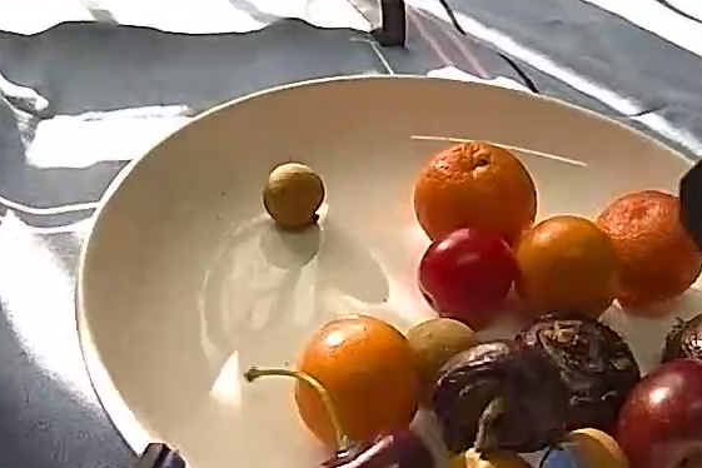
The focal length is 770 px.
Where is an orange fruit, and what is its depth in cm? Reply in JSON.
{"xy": [469, 187], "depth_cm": 26.7}
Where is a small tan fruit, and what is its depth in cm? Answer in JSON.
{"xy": [295, 192], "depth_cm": 28.2}
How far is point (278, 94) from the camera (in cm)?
31.8
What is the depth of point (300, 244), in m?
0.283
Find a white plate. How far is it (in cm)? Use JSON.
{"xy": [192, 288], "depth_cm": 25.3}
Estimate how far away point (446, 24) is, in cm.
49.5
